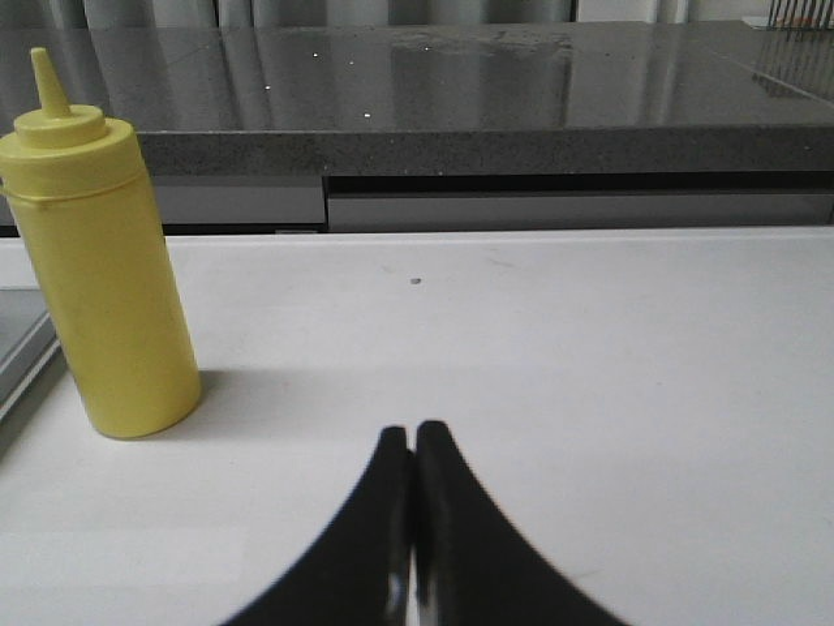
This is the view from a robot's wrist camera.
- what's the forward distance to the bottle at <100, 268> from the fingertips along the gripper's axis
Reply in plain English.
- Only counting the approach direction, the bottle at <100, 268> is forward of the fingertip plane by 7.4in.
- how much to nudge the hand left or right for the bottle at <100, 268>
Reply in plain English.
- Measured left/right from the fingertips, the bottle at <100, 268> sits 5.9in left.
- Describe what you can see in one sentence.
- A yellow squeeze bottle stands on the left of a white surface, with a dark, shiny countertop behind it and black gripper fingers at the bottom.
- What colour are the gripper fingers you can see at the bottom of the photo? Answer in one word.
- Black
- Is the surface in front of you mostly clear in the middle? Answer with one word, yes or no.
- Yes
